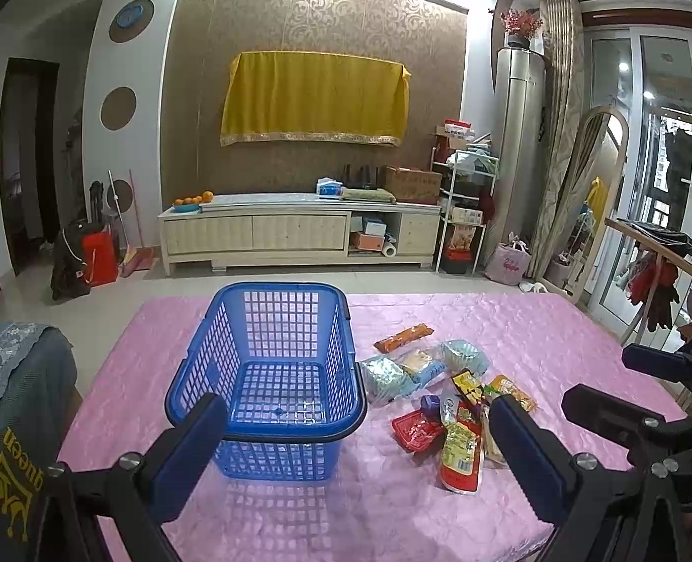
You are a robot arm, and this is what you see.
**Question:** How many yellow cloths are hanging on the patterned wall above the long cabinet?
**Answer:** One

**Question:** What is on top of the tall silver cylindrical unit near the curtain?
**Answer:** A vase of red flowers

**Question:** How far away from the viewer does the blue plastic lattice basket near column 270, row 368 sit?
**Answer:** 0.46 m

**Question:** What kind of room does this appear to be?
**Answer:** A living room in a home

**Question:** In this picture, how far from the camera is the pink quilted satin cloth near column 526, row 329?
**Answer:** 0.61 m

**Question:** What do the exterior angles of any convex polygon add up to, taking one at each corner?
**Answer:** They always add up to 360 degrees.

